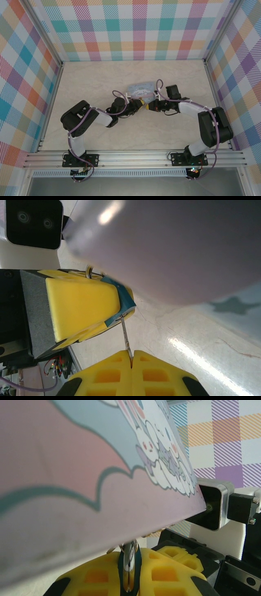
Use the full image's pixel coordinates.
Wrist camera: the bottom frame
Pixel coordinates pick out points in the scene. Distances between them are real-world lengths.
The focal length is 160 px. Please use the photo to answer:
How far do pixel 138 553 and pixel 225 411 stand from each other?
2.339 ft

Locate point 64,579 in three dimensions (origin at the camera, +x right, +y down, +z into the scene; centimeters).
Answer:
(-2.4, 3.1, 6.0)

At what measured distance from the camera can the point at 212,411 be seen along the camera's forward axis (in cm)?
60.3

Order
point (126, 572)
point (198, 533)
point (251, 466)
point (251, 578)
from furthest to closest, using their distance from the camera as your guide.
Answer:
point (251, 466) → point (198, 533) → point (251, 578) → point (126, 572)

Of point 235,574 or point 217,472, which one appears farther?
point 217,472

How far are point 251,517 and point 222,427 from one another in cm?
59.3

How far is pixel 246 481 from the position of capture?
56.2cm

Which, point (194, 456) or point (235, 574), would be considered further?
point (194, 456)

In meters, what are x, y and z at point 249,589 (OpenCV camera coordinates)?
(0.099, 0.074, 0.129)

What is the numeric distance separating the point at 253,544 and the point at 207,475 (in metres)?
0.48

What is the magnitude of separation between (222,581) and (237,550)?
0.104ft

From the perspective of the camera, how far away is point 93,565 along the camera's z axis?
2.82 inches

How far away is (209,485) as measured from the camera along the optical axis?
0.14 meters

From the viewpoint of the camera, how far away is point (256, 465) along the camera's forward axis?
0.55m

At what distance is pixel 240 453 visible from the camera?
57.0cm

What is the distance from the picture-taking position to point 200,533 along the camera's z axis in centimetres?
16.8

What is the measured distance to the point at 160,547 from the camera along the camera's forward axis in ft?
0.50
